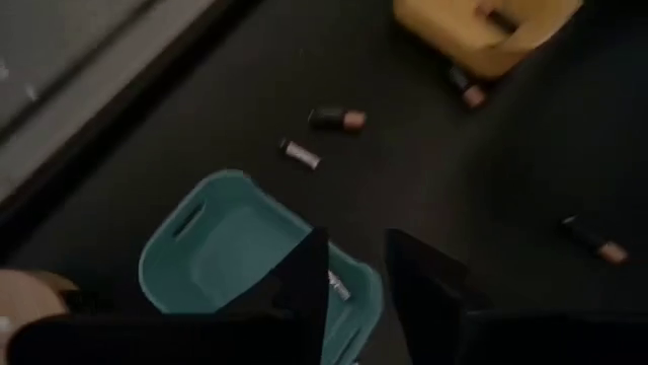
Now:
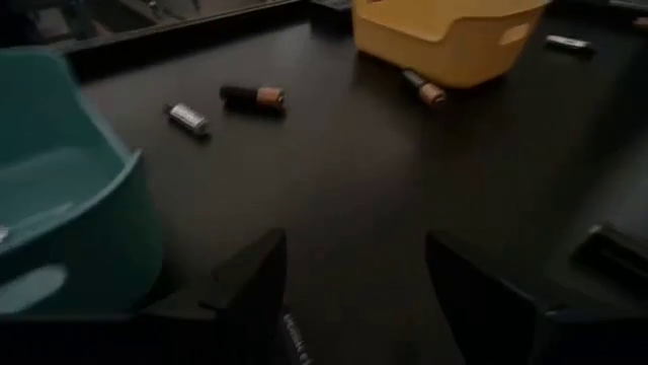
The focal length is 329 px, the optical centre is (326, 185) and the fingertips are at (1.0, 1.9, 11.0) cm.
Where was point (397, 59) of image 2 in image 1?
[441, 46]
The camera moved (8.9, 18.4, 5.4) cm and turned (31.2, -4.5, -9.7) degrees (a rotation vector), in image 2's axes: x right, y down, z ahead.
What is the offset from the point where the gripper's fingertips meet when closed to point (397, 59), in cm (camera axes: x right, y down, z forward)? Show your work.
Match in image 1: (441, 46)
Lens distortion: small
Without the rotation = (441, 46) rotated by (-31.2, 4.5, 9.7) degrees = (470, 254)
Parallax in y = 254 − 59 = 195 px
Pixels from centre = 254 − 185 = 69 px
Depth = (focal length × move down − pixels from centre × move ahead) ÷ parallax = (329 × 18.4 − 69 × 5.4) ÷ 195 = (6053.6 − 372.6) ÷ 195 = 5681 ÷ 195 = 29.1 cm
Right of the camera = (x − centre x) × depth ÷ focal length = (397 − 326) × 29.1 ÷ 329 = 6.3 cm
Down from the camera = (y − centre y) × depth ÷ focal length = (59 − 185) × 29.1 ÷ 329 = -11.1 cm
Offset = (right, down, depth) − fingertips = (6.3, -11.1, 29.1) − (1.0, 1.9, 11.0) = (5.3, -13.0, 18.1) cm
Between the fingers? no
